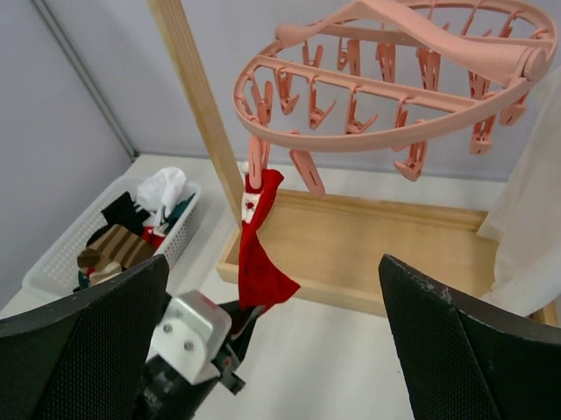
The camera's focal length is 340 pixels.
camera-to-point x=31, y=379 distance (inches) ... 2.6
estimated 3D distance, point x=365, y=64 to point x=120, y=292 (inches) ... 28.0
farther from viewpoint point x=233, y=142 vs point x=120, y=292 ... point x=233, y=142
